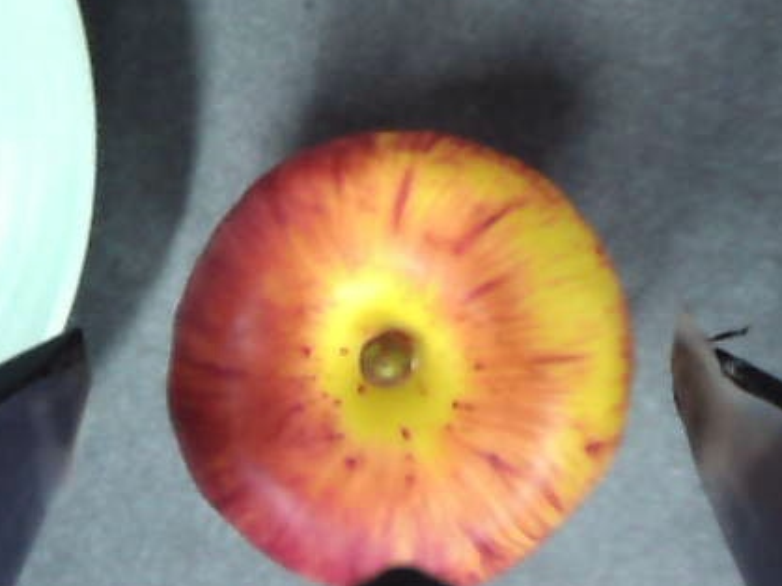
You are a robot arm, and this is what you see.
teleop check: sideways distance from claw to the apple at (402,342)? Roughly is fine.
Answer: Right 2 millimetres
